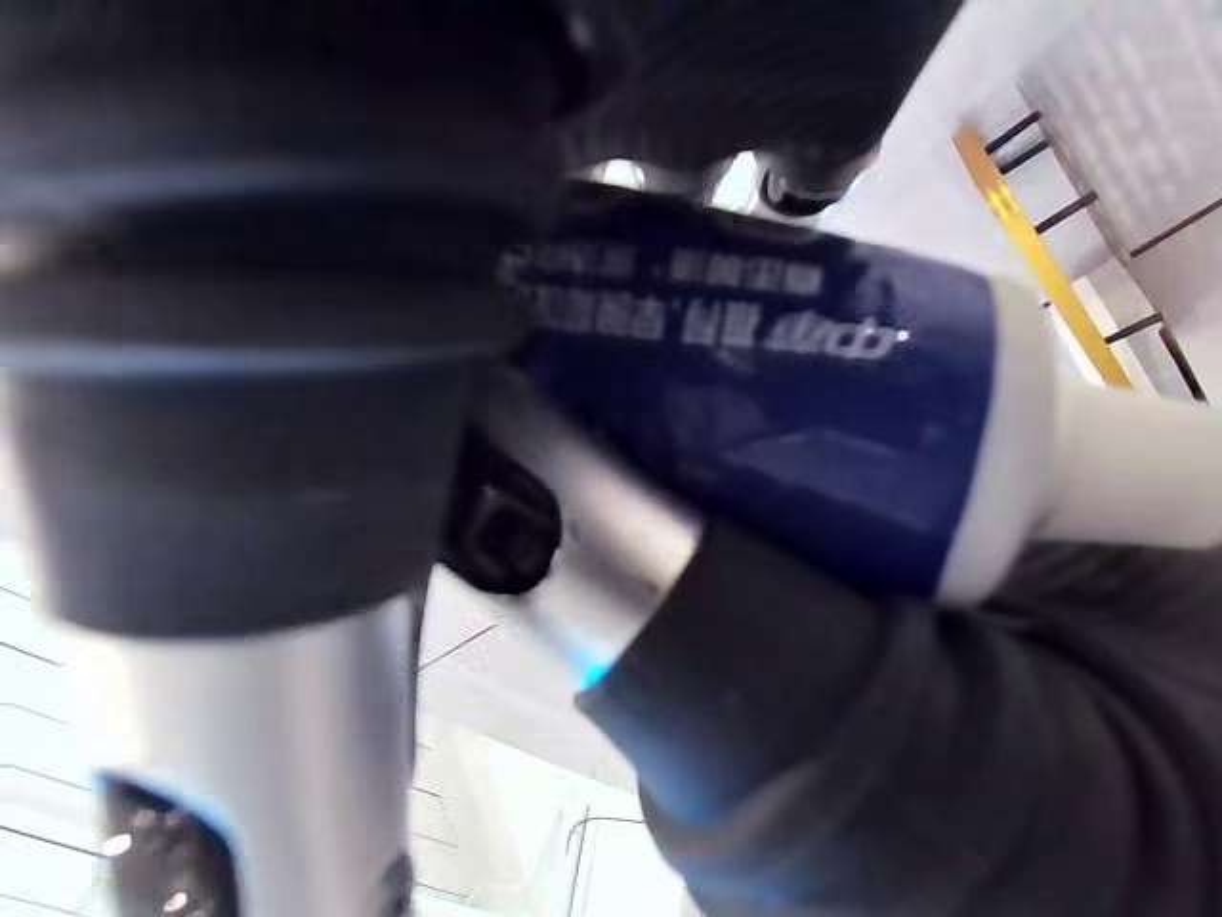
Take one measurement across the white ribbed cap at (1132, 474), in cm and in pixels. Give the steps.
Actual size ~ 2.0 cm
Opposite edges: (1128, 543), (1137, 394)
Size in the image = sqrt((1137 - 1128)**2 + (543 - 394)**2) = 149 px
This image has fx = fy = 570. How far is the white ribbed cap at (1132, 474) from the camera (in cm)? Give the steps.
Depth = focal length * actual size / size in the image = 570 * 2.0 / 149 = 7.7 cm
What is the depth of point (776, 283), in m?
0.073
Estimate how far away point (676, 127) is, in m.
0.063
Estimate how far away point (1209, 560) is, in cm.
7.3
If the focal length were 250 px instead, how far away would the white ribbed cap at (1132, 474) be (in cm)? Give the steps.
Depth = focal length * actual size / size in the image = 250 * 2.0 / 149 = 3.4 cm
